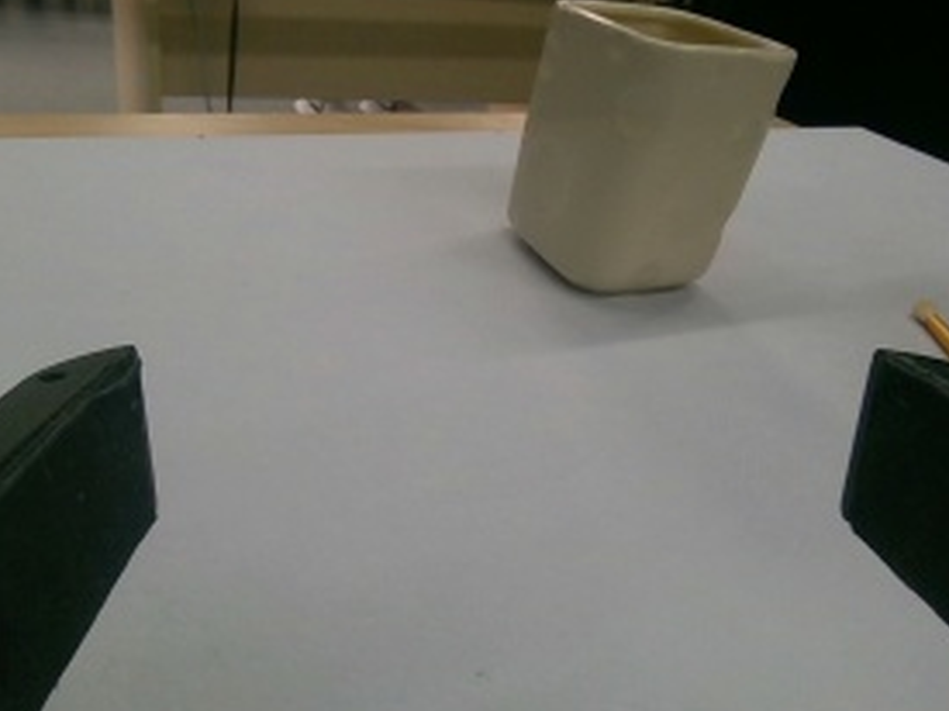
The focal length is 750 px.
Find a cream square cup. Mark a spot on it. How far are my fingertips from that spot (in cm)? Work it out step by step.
Where the fingertips would meet: pixel (484, 419), depth ~ 11.4 cm
Cream square cup: pixel (657, 84), depth ~ 27.7 cm
Forward = object depth - fingertip depth = 27.7 - 11.4 = 16.3 cm
Right of the fingertips ~ 7.8 cm
Down from the fingertips ~ -11.3 cm
Total distance = sqrt(forward**2 + right**2 + down**2) = sqrt(16.3**2 + 7.8**2 + (-11.3)**2) = 21.3 cm
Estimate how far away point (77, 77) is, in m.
2.54
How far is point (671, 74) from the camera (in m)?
0.27
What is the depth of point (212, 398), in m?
0.24
